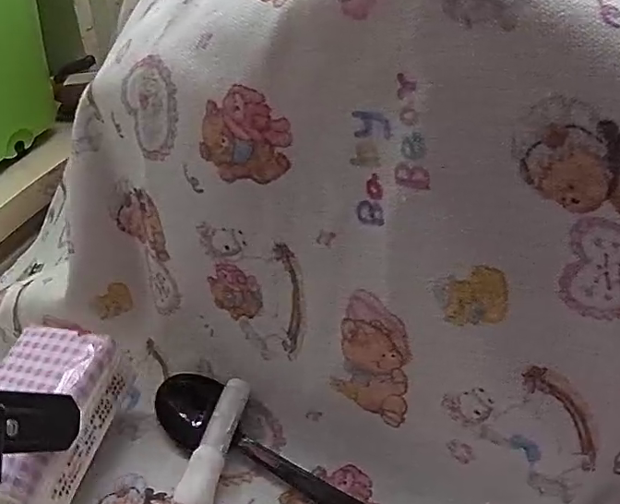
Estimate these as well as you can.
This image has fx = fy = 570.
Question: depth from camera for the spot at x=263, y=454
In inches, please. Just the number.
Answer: 7.5

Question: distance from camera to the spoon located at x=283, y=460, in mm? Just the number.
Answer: 187

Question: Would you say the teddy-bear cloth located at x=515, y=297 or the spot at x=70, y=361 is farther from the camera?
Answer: spot at x=70, y=361

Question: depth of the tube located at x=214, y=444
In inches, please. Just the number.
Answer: 7.6

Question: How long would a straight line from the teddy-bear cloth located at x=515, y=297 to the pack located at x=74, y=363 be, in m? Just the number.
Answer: 0.156

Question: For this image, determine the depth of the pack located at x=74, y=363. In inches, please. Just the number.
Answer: 7.8

